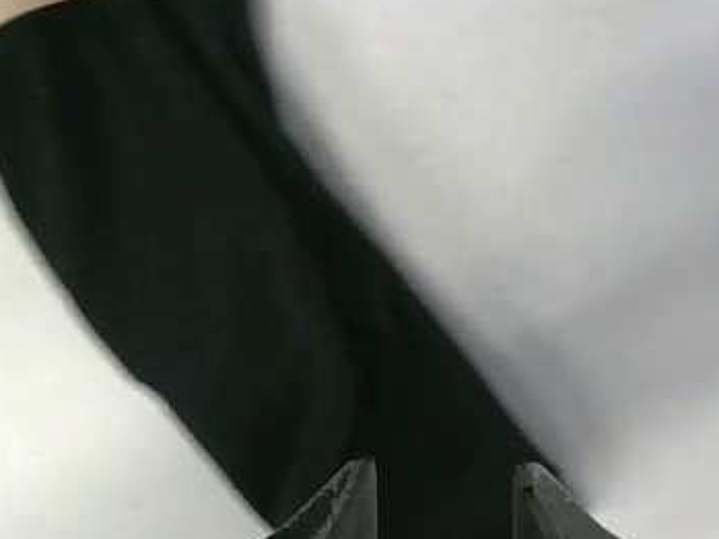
measured depth of the black fabric at [118, 105]:
21 cm
sideways alignment to the black fabric at [118, 105]:
left by 9 cm
